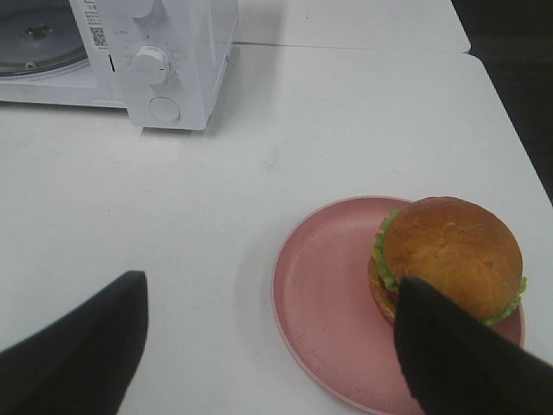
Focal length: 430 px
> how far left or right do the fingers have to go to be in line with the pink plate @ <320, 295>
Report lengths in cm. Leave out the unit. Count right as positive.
4.3
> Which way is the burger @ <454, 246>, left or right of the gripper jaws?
right
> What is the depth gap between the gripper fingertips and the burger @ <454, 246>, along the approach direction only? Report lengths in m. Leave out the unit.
0.151
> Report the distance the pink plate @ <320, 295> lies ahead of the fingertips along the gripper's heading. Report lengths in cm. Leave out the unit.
22.2
